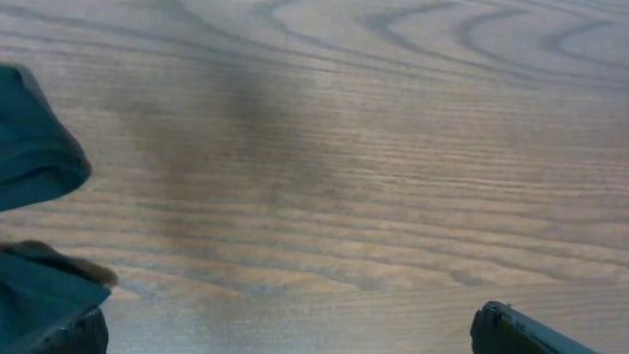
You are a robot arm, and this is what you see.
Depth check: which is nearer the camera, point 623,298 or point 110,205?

point 110,205

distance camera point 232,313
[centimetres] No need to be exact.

27 cm

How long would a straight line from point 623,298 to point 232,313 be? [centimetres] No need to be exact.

34 cm

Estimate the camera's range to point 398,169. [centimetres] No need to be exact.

34 cm

